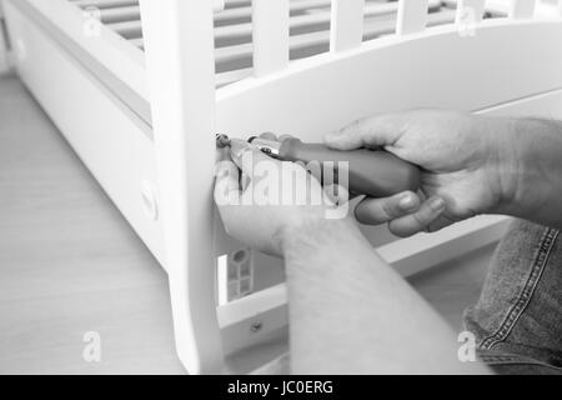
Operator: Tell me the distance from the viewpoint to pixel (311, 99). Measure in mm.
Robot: 754
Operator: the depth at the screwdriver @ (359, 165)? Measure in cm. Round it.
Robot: 68
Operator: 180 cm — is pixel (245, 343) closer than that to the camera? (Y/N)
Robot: Y.
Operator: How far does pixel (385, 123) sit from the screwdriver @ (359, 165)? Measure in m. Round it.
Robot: 0.05
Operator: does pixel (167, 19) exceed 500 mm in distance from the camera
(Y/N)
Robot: Y.
